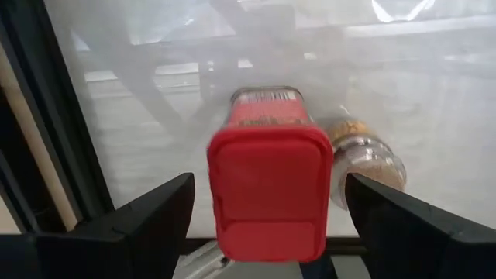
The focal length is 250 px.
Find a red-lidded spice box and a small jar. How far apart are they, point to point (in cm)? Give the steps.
Red-lidded spice box: at (270, 186), depth ≈ 9.3 cm
Small jar: at (364, 158), depth ≈ 12.2 cm
Difference in the image plane ≈ 4.9 cm
Depth difference = 12.2 − 9.3 = 2.9 cm
Total distance = √(difference in the image plane² + depth difference²) = √(4.9² + 2.9²) = 5.7 cm
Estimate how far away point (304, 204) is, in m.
0.095
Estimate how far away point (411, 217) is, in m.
0.069
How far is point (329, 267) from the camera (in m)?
0.220
